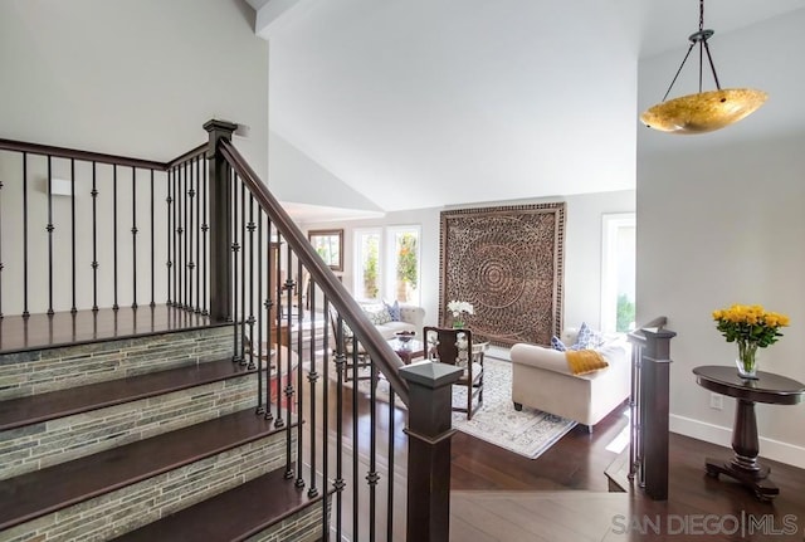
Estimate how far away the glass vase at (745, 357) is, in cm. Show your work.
Edge pixels: (747, 340), (746, 378)
Real size ≈ 23.5 cm
Size in pixels = √((747 − 746)² + (378 − 340)²) = 38 px
Focal length ≈ 390 px
Depth = focal length × real size ÷ size in pixels = 390 × 23.5 ÷ 38 = 241.2 cm
